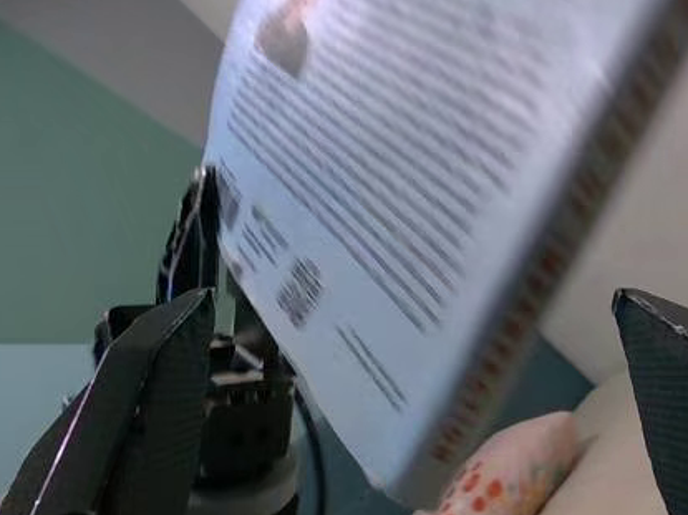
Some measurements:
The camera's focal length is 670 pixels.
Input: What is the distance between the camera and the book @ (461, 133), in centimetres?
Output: About 13.0 cm.
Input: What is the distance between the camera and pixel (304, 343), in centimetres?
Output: About 17.5 cm.
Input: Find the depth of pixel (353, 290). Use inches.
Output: About 6.2 in.
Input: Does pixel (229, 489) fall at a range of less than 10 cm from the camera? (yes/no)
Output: No.
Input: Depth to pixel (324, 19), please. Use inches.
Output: About 7.2 in.
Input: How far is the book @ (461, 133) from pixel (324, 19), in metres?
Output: About 0.072 m.
